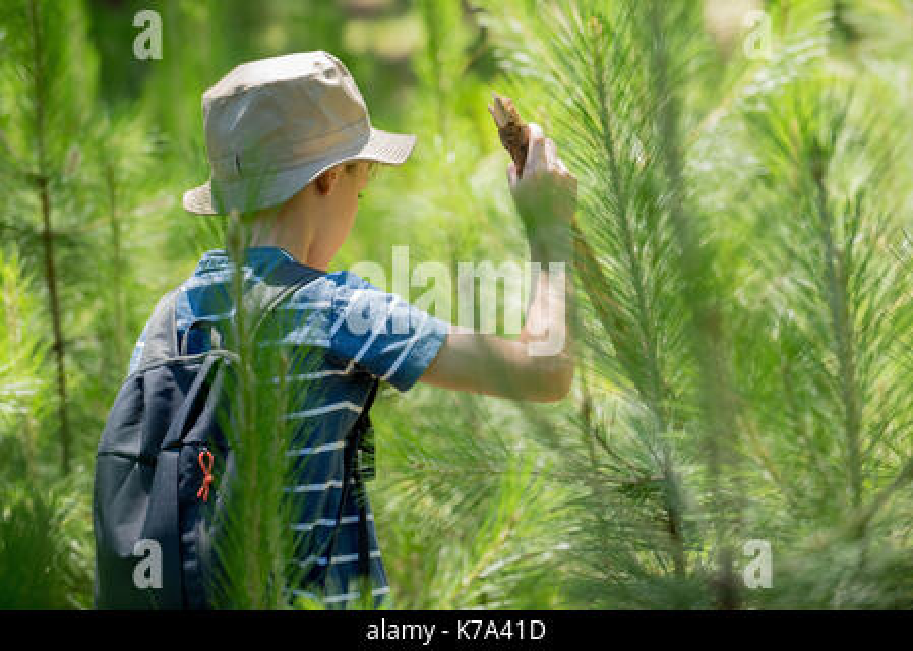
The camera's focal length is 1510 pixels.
**Question:** How long is the pine cone at pixel 511,129 in reality? A rough figure will do.
**Answer:** about 10 centimeters

**Question:** teleop here, will the navy blue backpack at pixel 179,462 fit between the pads at 66 centimeters open? True or false?
**Answer:** true

**Question:** What does the blue striped shirt at pixel 338,397 measure across? A rough figure will do.
**Answer:** about 40 centimeters

